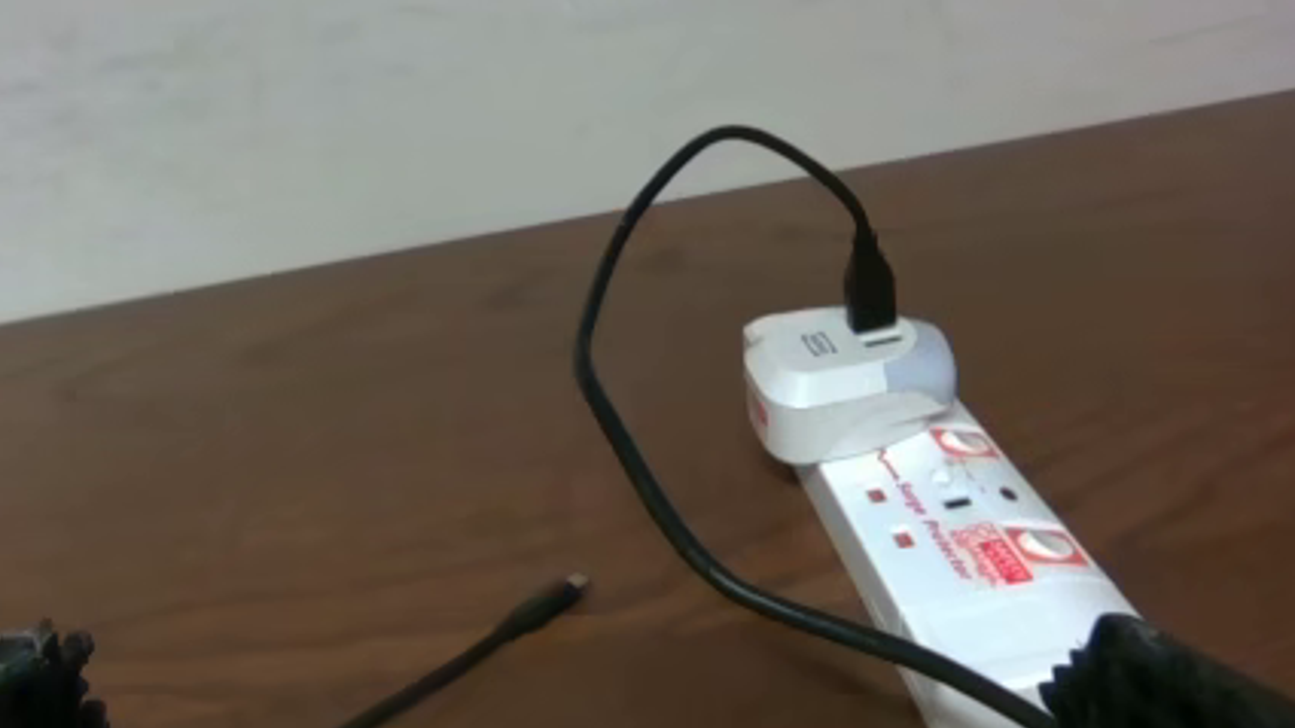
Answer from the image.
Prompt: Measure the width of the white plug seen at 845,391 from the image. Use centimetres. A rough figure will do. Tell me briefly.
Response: roughly 7 cm

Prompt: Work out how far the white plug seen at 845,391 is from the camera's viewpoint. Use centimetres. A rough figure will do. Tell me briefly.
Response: 33 cm.

